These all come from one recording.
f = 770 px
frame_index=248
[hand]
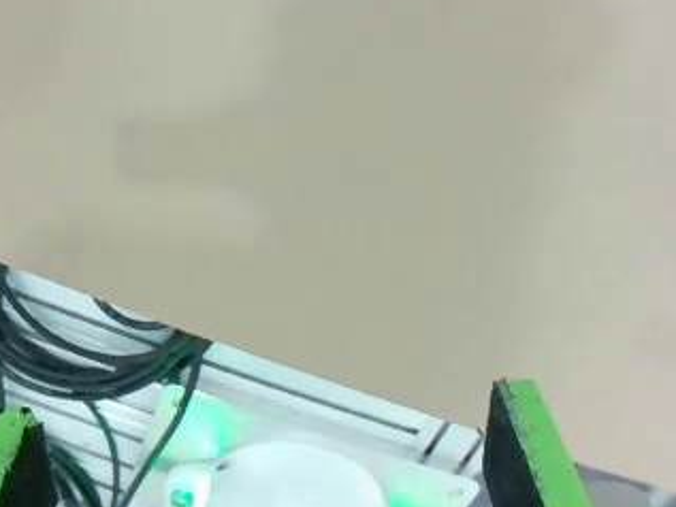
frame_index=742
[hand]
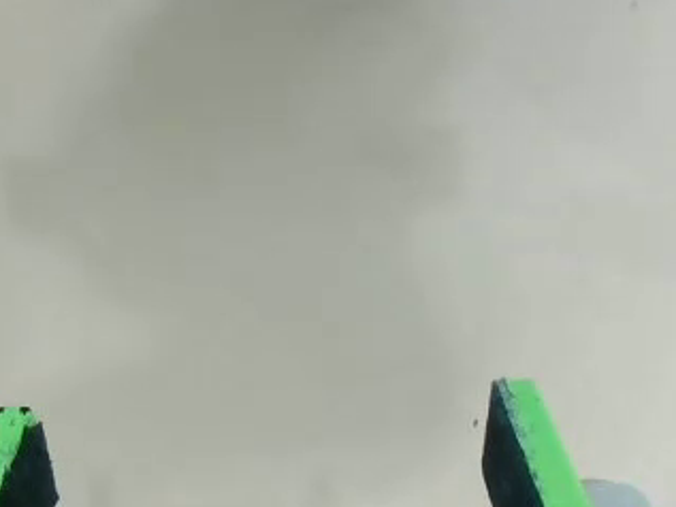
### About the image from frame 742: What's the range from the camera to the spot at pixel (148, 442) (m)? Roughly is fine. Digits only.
0.31

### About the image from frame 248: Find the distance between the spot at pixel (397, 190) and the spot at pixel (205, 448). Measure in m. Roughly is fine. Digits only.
0.31

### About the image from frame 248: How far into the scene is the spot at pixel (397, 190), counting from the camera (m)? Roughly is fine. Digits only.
0.30

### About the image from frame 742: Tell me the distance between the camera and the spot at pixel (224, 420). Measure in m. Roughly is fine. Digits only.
0.31

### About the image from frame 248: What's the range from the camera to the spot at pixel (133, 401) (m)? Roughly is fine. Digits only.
0.53

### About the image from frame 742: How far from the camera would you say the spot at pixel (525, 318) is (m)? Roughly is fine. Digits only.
0.31

